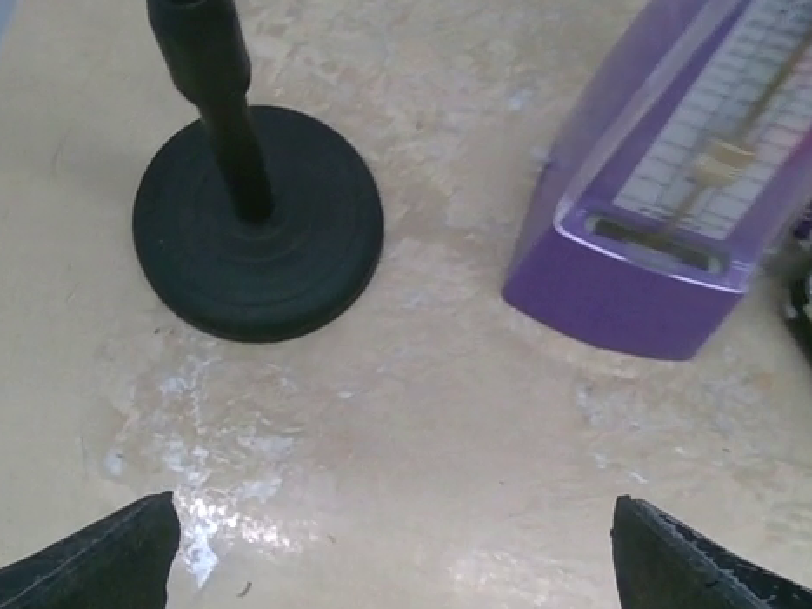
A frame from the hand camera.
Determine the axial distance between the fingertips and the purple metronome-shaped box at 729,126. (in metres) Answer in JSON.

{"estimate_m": 0.129}

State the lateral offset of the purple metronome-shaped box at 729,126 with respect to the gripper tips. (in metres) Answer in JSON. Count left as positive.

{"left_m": -0.098}

